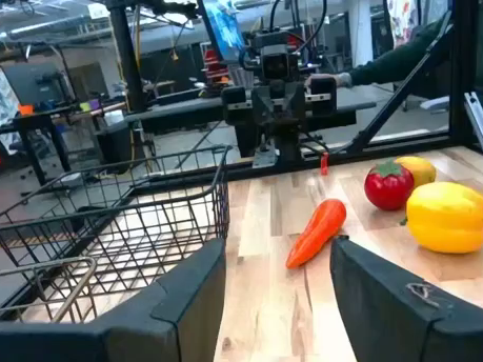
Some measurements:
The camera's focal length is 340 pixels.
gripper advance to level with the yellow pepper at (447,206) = 24 cm
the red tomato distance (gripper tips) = 42 cm
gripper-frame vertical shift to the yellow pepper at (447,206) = 8 cm down
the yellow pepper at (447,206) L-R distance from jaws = 20 cm right
